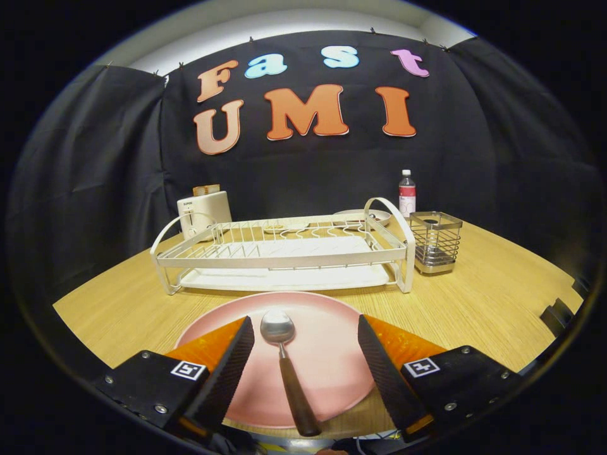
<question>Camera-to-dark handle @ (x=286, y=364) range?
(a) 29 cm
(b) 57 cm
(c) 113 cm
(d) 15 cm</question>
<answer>(d)</answer>
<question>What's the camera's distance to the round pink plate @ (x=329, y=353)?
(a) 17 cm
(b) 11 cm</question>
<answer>(a)</answer>
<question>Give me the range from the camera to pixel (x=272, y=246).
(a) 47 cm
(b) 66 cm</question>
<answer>(a)</answer>
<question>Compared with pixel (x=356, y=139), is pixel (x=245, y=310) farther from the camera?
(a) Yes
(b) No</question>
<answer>(b)</answer>
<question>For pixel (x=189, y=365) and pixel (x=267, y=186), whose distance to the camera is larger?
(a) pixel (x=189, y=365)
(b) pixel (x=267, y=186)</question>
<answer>(b)</answer>
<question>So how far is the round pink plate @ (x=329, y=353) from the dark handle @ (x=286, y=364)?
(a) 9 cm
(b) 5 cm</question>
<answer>(b)</answer>
